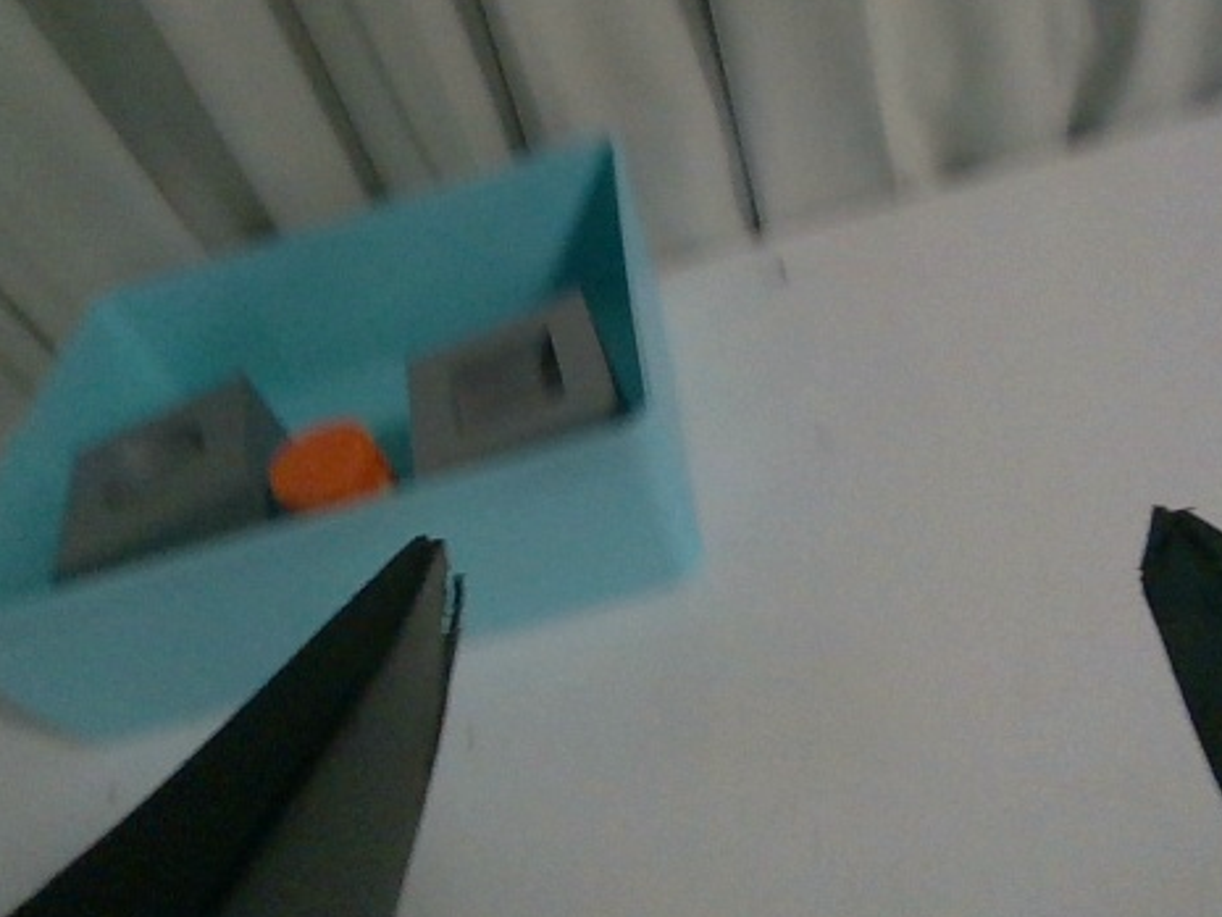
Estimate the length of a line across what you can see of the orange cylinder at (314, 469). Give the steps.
Real size ≈ 4.8 cm
Edge pixels: (271, 481), (383, 451)
Size in the image = √((383 - 271)² + (481 - 451)²) = 116 px
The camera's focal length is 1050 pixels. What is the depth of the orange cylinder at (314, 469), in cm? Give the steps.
Depth = focal length × real size / size in the image = 1050 × 4.8 / 116 = 43.4 cm
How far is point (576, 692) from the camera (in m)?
0.427
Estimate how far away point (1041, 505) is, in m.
0.435
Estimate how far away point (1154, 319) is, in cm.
49.9
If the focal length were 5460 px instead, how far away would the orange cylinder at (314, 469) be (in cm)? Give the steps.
Depth = focal length × real size / size in the image = 5460 × 4.8 / 116 = 225.9 cm
